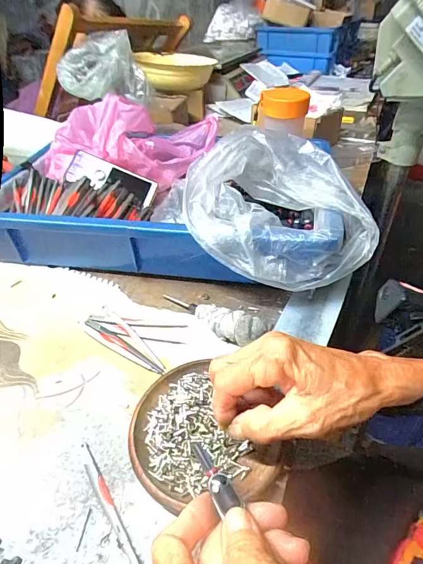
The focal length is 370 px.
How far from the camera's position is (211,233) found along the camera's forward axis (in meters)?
0.36

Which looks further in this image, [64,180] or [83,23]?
[83,23]

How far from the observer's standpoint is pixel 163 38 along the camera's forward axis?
1.11 meters

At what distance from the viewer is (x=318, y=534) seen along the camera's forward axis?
335 millimetres

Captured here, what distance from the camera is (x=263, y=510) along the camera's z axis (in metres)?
0.21

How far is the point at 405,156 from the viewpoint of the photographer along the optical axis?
63.4 cm

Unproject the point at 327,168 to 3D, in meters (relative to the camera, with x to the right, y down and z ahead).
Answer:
(0.129, -0.126, 0.417)

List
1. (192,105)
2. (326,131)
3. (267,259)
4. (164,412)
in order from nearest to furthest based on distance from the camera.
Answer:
(164,412)
(267,259)
(326,131)
(192,105)

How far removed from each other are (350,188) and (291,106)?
0.22 meters

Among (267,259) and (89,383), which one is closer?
(89,383)

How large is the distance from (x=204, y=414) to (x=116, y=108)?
463mm

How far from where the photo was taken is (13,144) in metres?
0.70

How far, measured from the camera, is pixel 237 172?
1.351 feet

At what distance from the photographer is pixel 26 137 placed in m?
0.70

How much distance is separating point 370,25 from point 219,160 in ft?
5.68

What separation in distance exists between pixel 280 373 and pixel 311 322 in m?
0.16

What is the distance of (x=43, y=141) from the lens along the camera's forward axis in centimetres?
68.1

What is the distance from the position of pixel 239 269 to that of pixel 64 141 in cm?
34.5

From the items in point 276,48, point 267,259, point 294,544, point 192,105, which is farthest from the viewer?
point 276,48

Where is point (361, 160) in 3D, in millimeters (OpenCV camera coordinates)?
(271, -220, 678)

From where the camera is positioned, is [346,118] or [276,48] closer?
[346,118]

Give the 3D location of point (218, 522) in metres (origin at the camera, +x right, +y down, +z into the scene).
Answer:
(0.004, 0.129, 0.201)

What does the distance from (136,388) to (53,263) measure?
0.21m
